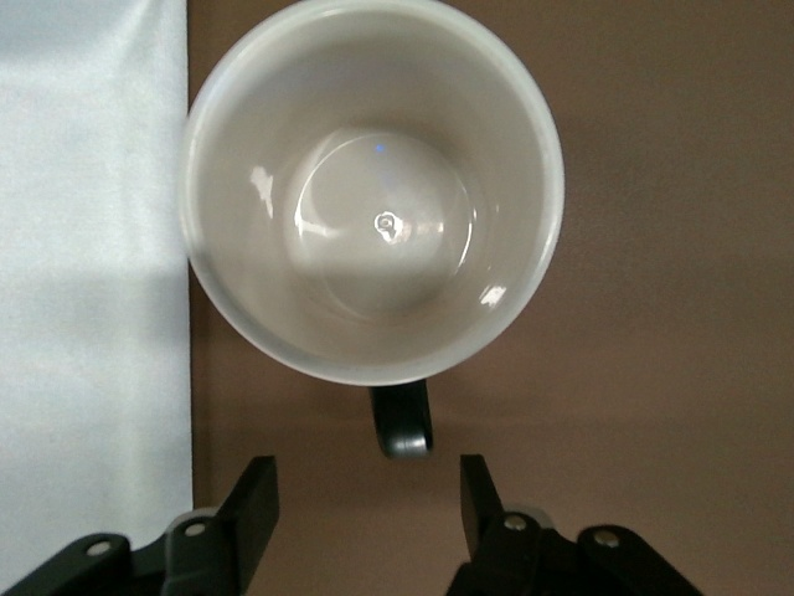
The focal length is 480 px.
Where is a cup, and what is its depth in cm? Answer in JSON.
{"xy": [370, 170], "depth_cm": 18.1}
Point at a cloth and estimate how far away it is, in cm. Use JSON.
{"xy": [94, 340], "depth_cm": 19.7}
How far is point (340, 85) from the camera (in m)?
0.151
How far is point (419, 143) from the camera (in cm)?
17.8
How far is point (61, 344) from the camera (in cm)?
19.8
